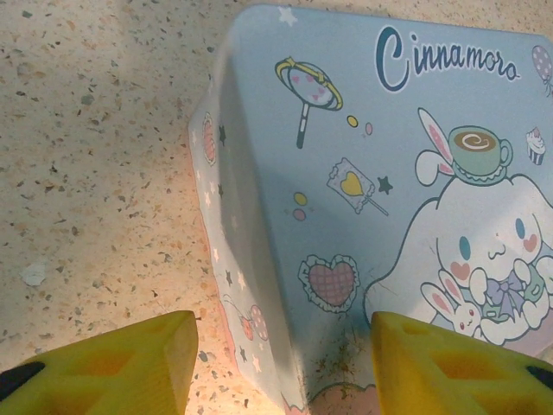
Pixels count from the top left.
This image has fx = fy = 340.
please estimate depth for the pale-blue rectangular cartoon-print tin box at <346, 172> about 10.0cm
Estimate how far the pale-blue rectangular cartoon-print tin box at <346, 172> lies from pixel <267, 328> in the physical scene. about 5.2cm
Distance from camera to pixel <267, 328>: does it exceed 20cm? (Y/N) N
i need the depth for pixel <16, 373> about 6.1cm
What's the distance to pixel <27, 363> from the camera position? about 6.4cm
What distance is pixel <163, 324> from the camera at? about 8.0cm
